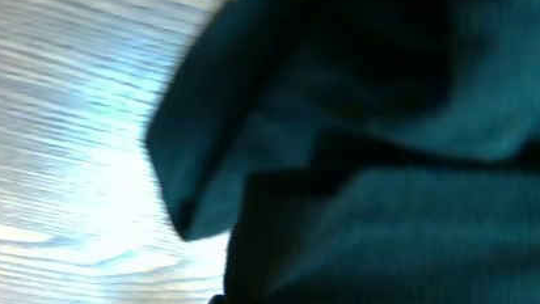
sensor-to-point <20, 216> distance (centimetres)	20.7
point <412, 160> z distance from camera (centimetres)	18.7
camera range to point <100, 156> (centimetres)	18.8
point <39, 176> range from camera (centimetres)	19.2
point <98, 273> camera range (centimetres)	23.9
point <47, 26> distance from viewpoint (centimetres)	15.0
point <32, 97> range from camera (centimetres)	16.7
